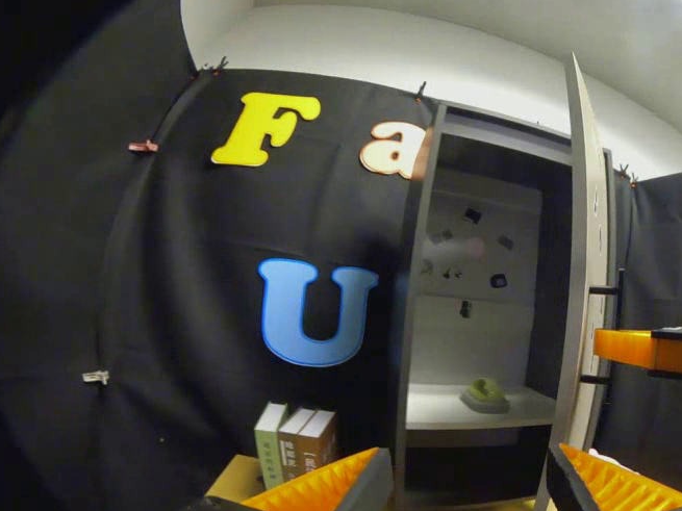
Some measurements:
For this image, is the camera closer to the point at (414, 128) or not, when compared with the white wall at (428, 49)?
yes
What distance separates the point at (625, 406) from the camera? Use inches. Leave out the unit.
34.0
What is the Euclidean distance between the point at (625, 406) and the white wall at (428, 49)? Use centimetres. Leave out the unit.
204.3
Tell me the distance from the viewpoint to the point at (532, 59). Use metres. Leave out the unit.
1.270
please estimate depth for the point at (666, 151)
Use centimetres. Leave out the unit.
130.5
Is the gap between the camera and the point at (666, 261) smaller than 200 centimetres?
yes
